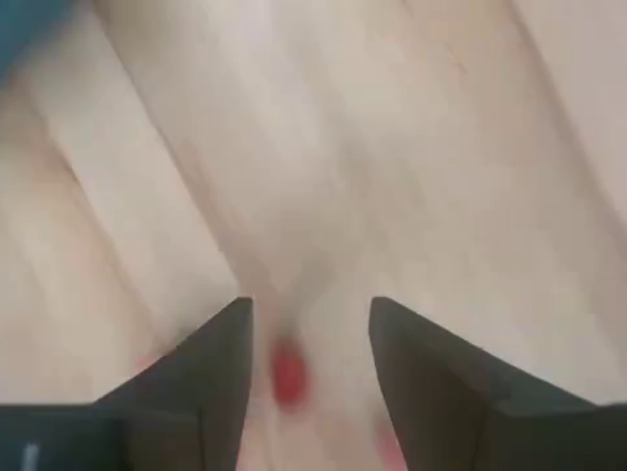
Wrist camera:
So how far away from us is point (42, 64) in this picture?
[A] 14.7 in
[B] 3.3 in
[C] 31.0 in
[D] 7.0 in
[D] 7.0 in

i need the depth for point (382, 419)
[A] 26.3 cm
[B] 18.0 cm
[B] 18.0 cm

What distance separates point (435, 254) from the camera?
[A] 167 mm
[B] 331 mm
[A] 167 mm

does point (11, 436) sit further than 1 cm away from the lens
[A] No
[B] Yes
[B] Yes

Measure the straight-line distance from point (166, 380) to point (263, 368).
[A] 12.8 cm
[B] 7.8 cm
[A] 12.8 cm

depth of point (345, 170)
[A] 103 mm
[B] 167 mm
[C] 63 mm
[B] 167 mm

